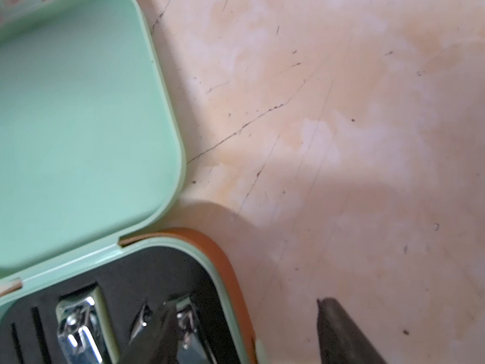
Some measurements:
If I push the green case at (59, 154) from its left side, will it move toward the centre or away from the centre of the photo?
Toward the centre

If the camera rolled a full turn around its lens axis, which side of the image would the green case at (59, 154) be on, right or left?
Left

